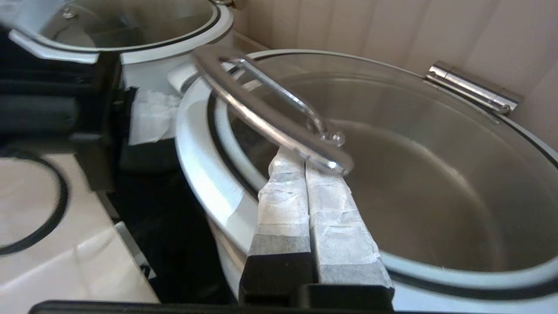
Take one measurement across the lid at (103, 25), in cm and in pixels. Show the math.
Real span ≈ 26.2 cm
Edge pixels: (45, 25), (211, 25)
Span in pixels = 211 - 45 = 166 px
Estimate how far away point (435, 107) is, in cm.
31.8
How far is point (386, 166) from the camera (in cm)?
32.4
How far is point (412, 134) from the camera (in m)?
0.334
